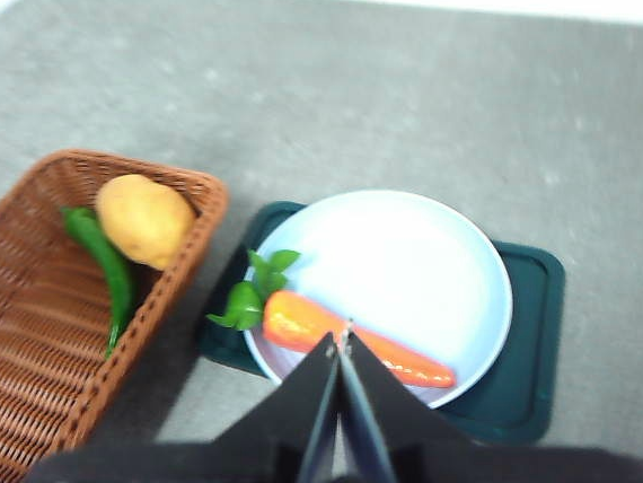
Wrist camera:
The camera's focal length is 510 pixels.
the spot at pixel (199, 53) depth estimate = 0.667 m.
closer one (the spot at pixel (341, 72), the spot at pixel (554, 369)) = The spot at pixel (554, 369).
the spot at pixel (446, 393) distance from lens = 0.319 m.
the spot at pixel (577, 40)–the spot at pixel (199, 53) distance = 0.459 m.
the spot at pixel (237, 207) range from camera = 0.487 m.
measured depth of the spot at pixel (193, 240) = 0.383 m.
